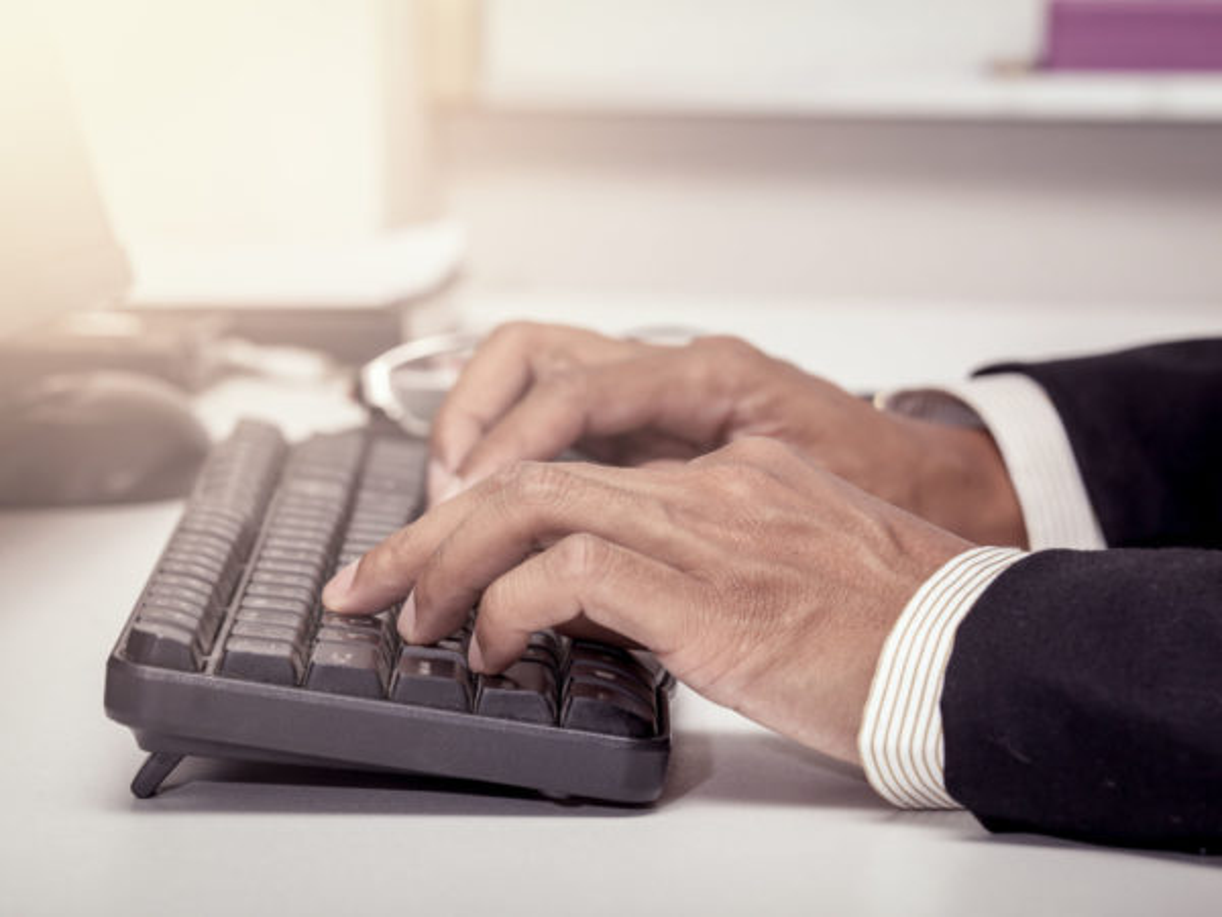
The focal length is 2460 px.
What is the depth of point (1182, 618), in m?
0.63
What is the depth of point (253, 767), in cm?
66.1
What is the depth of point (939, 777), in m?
0.64
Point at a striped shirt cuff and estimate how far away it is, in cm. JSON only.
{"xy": [921, 683], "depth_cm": 63.9}
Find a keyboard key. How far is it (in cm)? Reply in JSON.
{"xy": [605, 712], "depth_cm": 63.9}
